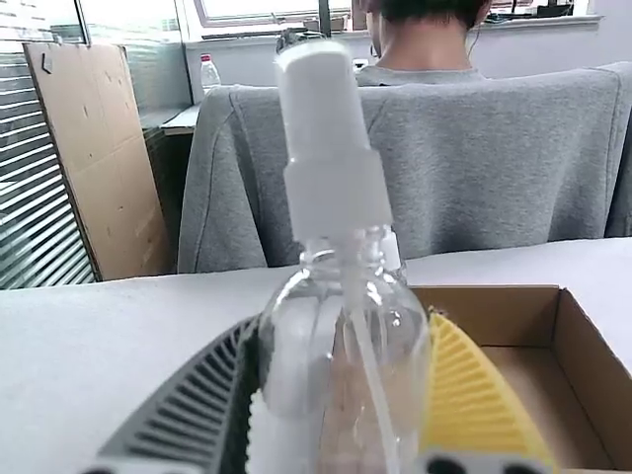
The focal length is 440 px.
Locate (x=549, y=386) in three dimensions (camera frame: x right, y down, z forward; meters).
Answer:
(0.161, 0.101, 0.310)

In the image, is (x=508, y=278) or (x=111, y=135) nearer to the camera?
(x=508, y=278)

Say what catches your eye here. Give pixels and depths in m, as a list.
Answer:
- brown cardboard box (582, 347): 0.301 m

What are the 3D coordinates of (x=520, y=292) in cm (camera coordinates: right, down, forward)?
(15.2, 3.9, 33.4)

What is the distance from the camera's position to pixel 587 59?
7.294 feet

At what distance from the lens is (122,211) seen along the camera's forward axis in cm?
124.4

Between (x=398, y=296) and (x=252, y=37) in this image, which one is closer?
(x=398, y=296)

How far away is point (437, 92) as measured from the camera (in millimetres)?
465

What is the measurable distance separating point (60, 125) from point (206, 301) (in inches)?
30.13

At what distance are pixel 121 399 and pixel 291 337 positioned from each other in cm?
27.9

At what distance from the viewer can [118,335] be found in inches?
16.12

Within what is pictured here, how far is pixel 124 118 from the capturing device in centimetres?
127.9

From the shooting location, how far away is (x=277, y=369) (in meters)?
0.109

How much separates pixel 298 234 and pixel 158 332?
1.134ft

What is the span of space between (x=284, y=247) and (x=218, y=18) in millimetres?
1995

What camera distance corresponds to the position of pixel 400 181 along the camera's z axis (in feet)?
1.645

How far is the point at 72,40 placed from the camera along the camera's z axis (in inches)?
42.43

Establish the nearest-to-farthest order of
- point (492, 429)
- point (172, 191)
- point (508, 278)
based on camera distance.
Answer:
point (492, 429), point (508, 278), point (172, 191)
